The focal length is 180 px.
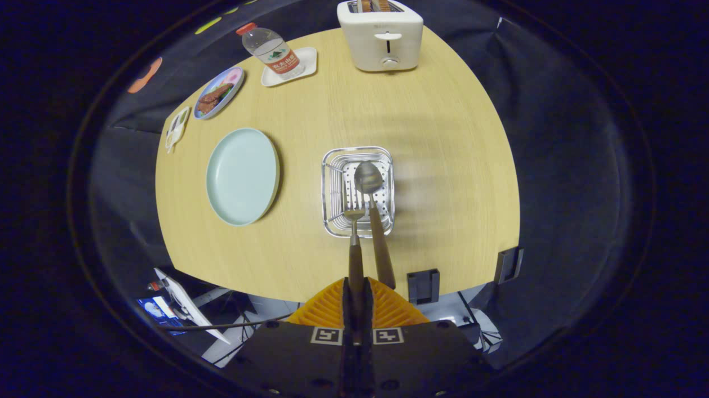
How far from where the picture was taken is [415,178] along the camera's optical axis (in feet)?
0.868

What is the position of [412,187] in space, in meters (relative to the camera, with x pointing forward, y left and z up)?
(0.265, -0.088, 0.020)

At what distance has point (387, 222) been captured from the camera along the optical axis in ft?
0.885

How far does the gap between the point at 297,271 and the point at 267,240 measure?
8.8 centimetres

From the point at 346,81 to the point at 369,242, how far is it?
13.28 inches

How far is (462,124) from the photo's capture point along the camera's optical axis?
0.807 ft

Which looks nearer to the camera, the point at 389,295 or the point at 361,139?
the point at 389,295

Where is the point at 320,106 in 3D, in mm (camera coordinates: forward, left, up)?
(285, 63, 192)

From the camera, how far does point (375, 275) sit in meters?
0.276

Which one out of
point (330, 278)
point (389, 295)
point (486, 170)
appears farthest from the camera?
point (330, 278)

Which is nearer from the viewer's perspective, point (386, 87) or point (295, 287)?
point (386, 87)

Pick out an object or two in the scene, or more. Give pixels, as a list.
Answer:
- wire cutlery holder (358, 192)

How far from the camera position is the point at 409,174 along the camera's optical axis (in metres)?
0.266

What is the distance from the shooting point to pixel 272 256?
0.311m

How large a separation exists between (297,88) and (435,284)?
19.37 inches

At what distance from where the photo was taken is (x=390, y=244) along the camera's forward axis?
0.272m

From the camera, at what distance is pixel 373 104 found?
0.887 ft

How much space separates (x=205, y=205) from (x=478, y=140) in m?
0.613
